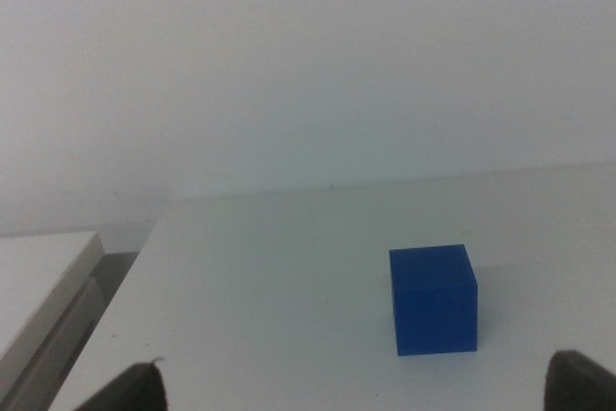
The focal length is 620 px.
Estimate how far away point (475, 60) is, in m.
0.571
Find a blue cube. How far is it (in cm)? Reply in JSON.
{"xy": [434, 284], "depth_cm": 37.1}
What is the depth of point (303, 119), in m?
0.602
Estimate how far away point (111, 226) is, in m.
0.668
